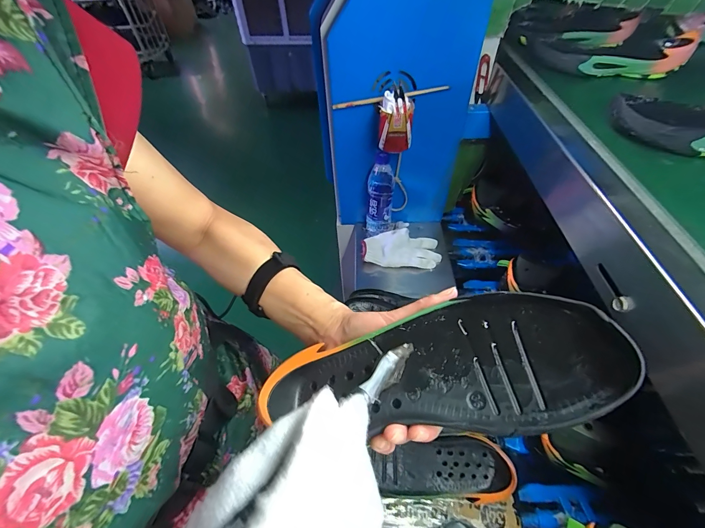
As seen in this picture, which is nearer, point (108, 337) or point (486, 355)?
point (108, 337)

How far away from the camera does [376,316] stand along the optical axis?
0.290m

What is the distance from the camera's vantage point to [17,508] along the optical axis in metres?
0.140

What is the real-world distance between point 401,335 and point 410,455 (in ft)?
1.082

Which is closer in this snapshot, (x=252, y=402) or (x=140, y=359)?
(x=140, y=359)

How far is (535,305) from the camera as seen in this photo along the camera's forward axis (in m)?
0.230

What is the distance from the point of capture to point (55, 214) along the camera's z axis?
167 millimetres

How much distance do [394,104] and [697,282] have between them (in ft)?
1.650

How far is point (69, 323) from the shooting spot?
0.157 metres

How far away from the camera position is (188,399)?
239 mm

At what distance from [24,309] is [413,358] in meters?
0.234

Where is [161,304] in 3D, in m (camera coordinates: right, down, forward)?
(-0.124, 0.027, 0.212)

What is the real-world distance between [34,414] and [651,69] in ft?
2.835

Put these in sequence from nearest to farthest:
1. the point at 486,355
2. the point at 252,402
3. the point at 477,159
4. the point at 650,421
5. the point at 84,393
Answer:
1. the point at 84,393
2. the point at 486,355
3. the point at 252,402
4. the point at 650,421
5. the point at 477,159

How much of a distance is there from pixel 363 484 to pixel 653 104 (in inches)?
23.79

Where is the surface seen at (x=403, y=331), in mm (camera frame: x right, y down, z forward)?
(43, 56, 271)

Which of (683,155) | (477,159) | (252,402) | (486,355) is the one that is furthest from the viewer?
(477,159)

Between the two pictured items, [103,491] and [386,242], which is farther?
[386,242]

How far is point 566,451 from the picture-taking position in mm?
501

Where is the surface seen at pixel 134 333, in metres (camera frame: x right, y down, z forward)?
(-0.125, 0.040, 0.187)

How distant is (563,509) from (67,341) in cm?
67.7

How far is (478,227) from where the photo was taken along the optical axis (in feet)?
3.023

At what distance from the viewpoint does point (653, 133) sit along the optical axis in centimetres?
40.9
